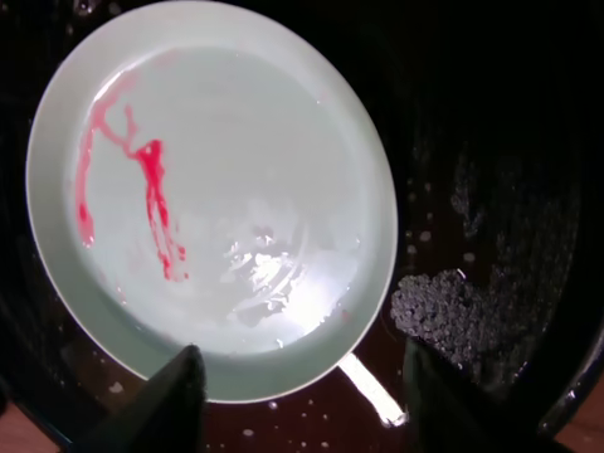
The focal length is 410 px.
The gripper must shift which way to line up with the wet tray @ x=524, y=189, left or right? With the gripper as reference, the wet tray @ x=524, y=189 sits to the right.
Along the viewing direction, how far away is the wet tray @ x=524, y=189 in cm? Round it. The range from the camera to the wet tray @ x=524, y=189 is 16 cm.
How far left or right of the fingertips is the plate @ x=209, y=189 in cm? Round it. To line the gripper up with the plate @ x=209, y=189, it needs to move 4 cm left.
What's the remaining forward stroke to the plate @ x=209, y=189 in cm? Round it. Depth-wise, along the approach, the plate @ x=209, y=189 lies in front of the fingers by 11 cm.
